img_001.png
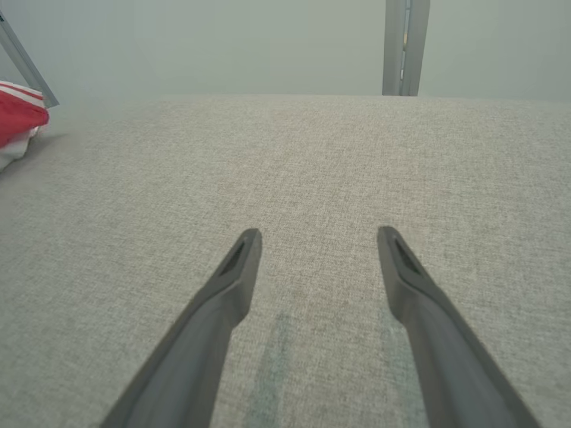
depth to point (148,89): 79.0 centimeters
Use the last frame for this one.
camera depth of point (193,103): 37.6 centimeters
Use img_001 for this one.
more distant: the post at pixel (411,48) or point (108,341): the post at pixel (411,48)
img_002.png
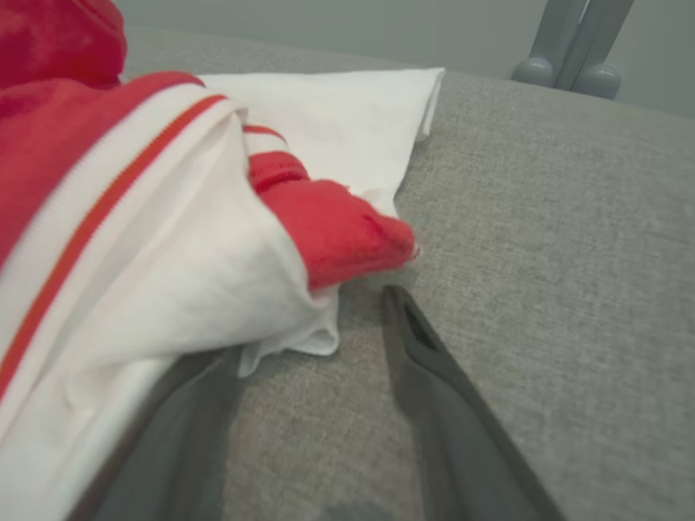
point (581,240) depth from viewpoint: 12.2 centimeters
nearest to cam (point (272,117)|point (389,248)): point (389,248)
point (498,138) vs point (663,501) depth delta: 7.6 centimeters
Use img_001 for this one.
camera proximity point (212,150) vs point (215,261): point (215,261)
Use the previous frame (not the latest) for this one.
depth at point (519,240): 14.2 centimeters
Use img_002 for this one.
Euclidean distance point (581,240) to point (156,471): 12.2 centimeters
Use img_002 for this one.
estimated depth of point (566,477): 8.2 centimeters
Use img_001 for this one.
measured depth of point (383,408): 10.4 centimeters
